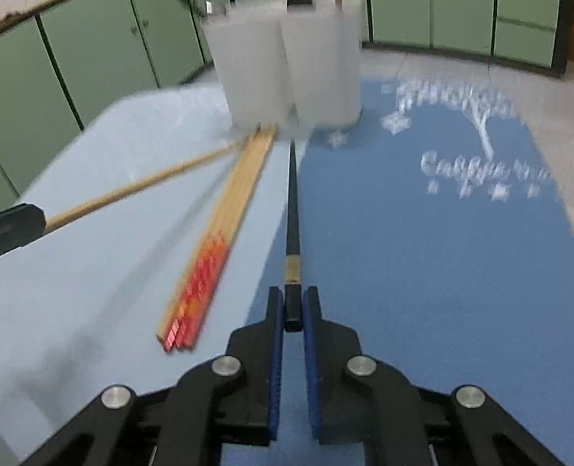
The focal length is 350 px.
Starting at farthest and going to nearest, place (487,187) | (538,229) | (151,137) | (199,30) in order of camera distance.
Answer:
(199,30) → (151,137) → (487,187) → (538,229)

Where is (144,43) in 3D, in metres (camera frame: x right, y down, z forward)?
(-0.720, -0.933, 1.475)

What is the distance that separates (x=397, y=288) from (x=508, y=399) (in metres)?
0.095

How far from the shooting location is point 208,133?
0.368m

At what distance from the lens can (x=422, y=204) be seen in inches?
9.72

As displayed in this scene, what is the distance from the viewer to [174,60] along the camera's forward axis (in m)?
1.705

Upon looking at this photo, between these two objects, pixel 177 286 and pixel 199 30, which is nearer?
pixel 177 286

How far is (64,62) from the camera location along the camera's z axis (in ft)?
3.772

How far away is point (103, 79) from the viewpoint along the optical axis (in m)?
1.356

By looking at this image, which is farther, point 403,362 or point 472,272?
point 472,272

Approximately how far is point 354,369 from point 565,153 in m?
1.426

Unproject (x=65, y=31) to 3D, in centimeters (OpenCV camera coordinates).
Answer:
(-94.9, -83.3, 109.1)

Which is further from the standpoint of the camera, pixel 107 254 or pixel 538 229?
pixel 107 254

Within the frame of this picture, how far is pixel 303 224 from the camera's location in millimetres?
252

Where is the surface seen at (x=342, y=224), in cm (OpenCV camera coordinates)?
(3.9, -0.6, 24.6)

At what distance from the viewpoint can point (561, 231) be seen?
203 mm

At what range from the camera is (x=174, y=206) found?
0.288 meters

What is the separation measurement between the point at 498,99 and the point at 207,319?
0.386m

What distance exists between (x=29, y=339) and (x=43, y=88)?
138.4 centimetres

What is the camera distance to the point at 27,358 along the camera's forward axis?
7.77 inches

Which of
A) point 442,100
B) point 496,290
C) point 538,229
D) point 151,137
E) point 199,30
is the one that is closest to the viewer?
point 496,290

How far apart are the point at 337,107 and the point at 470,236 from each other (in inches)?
7.02

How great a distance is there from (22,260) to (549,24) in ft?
7.294
